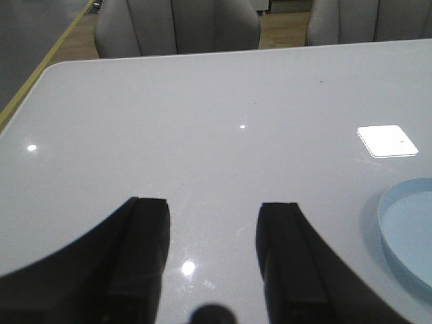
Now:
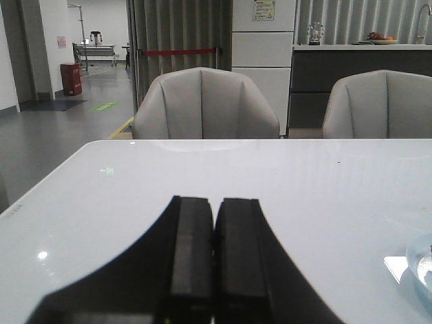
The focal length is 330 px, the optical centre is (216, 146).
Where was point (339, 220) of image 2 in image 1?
[317, 163]
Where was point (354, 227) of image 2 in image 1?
[330, 172]
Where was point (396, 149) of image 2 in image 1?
[382, 58]
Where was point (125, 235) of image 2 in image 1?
[104, 198]
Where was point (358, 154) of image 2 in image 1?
[342, 68]
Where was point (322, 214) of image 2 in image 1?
[301, 157]
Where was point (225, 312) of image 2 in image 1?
on the gripper
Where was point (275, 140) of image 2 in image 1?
[254, 52]
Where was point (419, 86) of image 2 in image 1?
out of view
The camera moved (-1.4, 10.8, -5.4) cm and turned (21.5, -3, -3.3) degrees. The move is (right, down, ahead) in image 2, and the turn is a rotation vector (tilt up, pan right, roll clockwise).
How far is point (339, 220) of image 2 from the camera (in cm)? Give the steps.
In image 1: (317, 163)
Lens distortion: small
Without the rotation = (317, 163) rotated by (-21.5, 3, 3.3) degrees = (343, 305)
Parallax in y = 305 − 220 = 85 px
Pixels from centre = 305 − 146 = 159 px
Depth = (focal length × move down − pixels from centre × move ahead) / parallax = (330 × 10.8 − 159 × (-5.4)) / 85 = (3564 − (-858.6)) / 85 = 4422.6 / 85 = 52.0 cm
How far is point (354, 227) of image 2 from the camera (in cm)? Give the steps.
In image 1: (330, 172)
Lens distortion: small
Without the rotation = (330, 172) rotated by (-21.5, 3, 3.3) degrees = (359, 318)
Parallax in y = 318 − 227 = 91 px
Pixels from centre = 318 − 146 = 172 px
Depth = (focal length × move down − pixels from centre × move ahead) / parallax = (330 × 10.8 − 172 × (-5.4)) / 91 = (3564 − (-928.8)) / 91 = 4492.8 / 91 = 49.4 cm
